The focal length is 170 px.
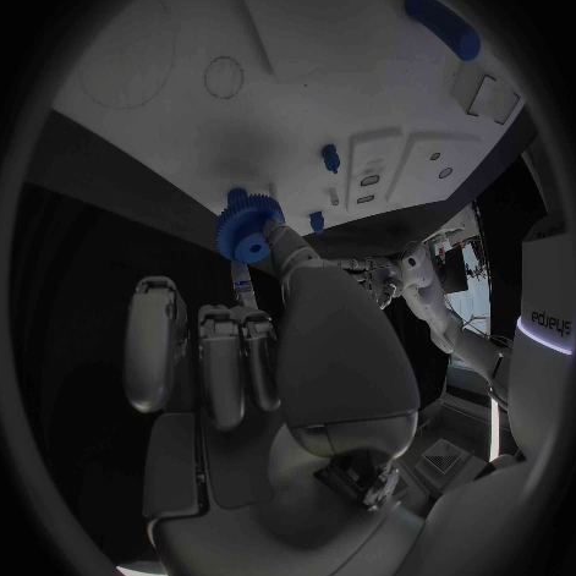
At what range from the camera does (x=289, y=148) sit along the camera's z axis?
123mm

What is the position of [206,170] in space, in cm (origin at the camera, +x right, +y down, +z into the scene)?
(-7.2, -8.4, 12.1)

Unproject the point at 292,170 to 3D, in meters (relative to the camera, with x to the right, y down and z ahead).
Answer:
(0.005, -0.094, 0.149)

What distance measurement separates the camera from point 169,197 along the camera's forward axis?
5.41 inches

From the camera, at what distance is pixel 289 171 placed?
0.488 feet

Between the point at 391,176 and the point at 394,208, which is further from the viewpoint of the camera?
the point at 394,208

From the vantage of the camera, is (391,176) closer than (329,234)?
Yes

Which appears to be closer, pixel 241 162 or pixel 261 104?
pixel 261 104

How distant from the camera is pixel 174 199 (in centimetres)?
14.3

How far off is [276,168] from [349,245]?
313 mm

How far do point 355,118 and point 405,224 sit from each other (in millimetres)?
324

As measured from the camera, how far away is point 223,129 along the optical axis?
0.302 ft

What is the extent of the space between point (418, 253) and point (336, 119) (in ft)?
1.059

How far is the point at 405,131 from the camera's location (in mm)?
105

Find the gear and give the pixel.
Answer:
(248, 225)

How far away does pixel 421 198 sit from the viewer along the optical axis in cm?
21.0

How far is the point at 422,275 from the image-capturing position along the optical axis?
313 mm

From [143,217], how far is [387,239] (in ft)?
1.728
